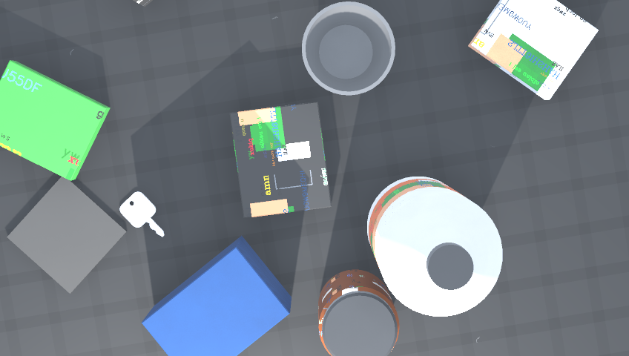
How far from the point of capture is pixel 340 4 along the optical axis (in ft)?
3.95

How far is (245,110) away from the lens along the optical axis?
130.6cm

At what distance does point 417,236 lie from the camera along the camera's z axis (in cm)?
104.3

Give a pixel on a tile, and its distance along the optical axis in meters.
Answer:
[67,233], 1.305 meters

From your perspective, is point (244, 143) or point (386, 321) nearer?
point (386, 321)

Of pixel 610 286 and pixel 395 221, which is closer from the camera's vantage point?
pixel 395 221

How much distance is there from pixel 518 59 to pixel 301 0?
0.626ft

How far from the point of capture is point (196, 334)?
121.6 centimetres

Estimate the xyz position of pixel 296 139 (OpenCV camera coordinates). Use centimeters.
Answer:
(-1.5, -3.3, 127.8)

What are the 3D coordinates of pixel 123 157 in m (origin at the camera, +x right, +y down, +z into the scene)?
(-0.164, -0.018, 1.308)

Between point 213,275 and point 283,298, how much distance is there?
0.231ft

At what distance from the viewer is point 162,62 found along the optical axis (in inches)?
51.32

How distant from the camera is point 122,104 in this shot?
1.30 meters

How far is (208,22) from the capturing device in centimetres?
130.2

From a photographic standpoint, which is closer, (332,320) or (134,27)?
(332,320)

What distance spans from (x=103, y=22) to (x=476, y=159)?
0.34 m

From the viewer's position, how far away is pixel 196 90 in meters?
1.30

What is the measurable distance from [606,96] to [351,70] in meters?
0.22
